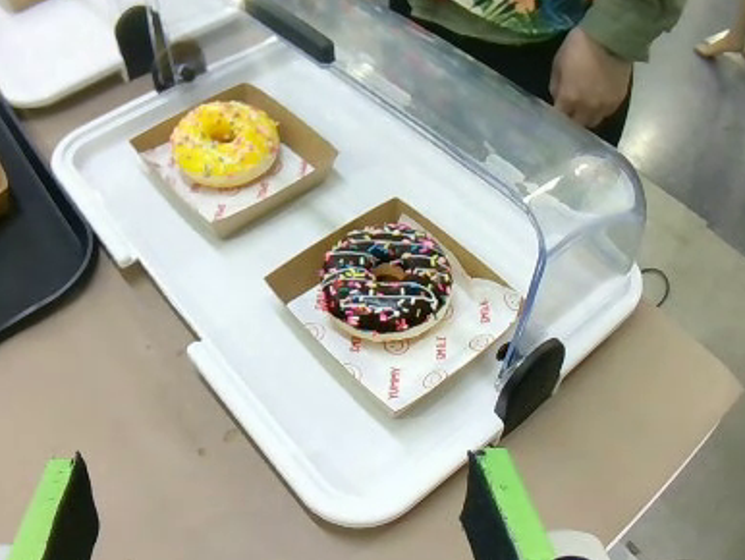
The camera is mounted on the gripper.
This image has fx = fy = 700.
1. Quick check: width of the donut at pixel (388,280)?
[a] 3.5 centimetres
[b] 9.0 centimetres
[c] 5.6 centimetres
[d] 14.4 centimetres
b
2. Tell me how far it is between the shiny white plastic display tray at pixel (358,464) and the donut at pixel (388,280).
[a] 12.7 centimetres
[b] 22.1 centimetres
a
